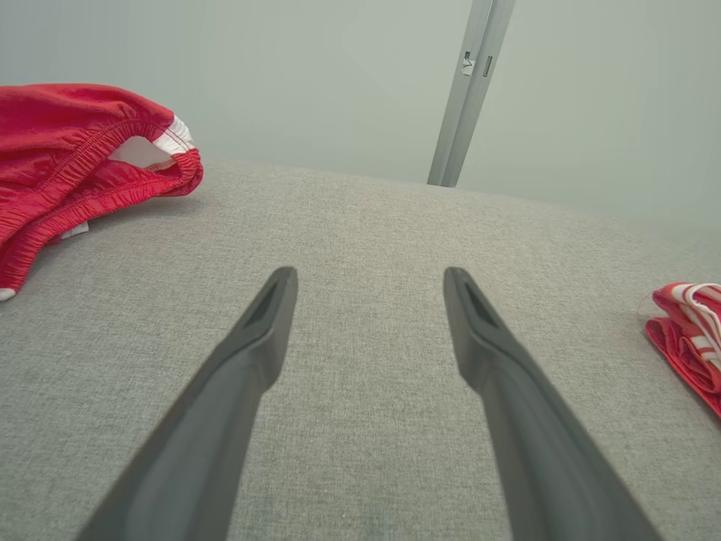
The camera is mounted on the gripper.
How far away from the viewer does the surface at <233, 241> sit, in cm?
29.3 cm.
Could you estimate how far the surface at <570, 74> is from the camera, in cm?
66.1 cm.
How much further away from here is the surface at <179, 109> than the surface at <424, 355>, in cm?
45.4 cm.
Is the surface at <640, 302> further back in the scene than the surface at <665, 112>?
No.
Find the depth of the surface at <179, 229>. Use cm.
29.6 cm.
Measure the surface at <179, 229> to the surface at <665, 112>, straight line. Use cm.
89.6 cm.
